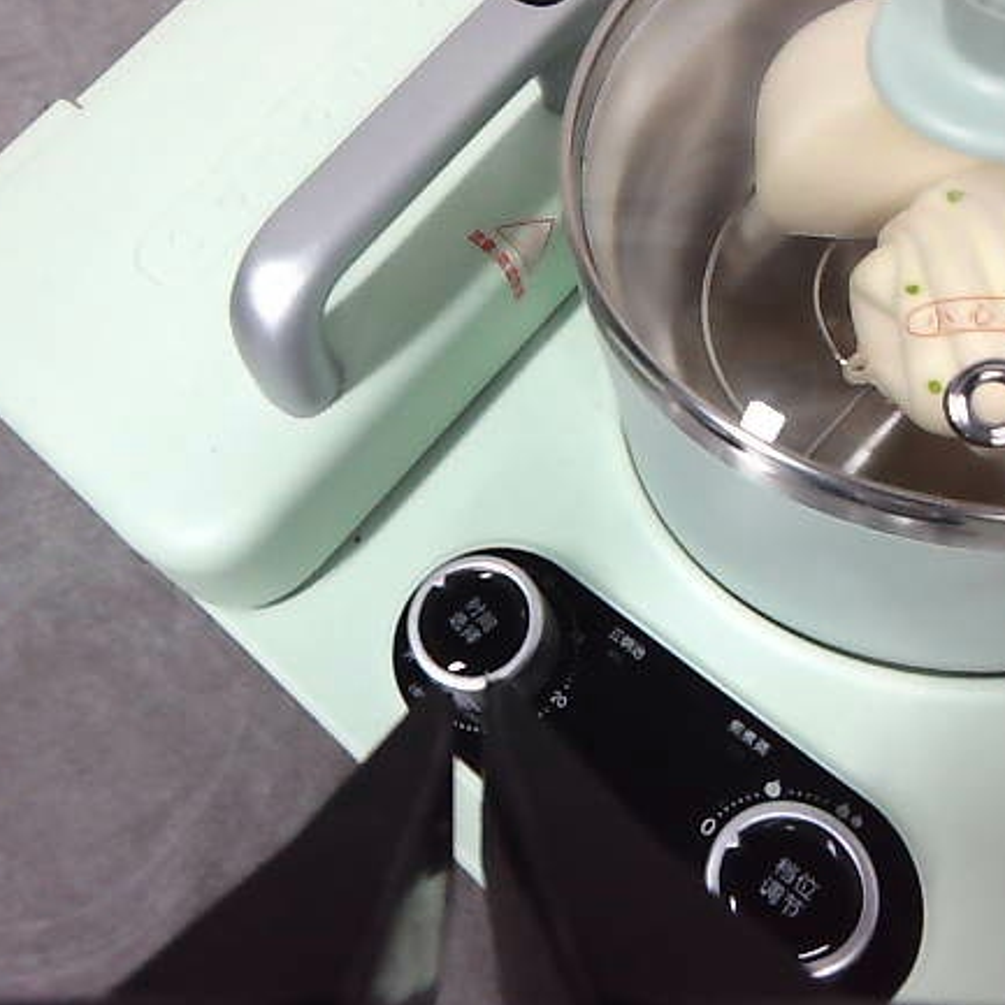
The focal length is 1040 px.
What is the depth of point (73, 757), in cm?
33.4
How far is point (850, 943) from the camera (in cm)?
19.8
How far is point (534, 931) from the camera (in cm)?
8.7
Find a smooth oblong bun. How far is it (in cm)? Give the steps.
Position in the image: (841, 124)
Edge pixels: (788, 42), (892, 218)
Span in the image = √((892 − 788)² + (218 − 42)²) = 204 px
Actual span ≈ 4.5 cm
Distance = focal length × actual span ÷ span in the image = 1040 × 4.5 ÷ 204 = 22.9 cm
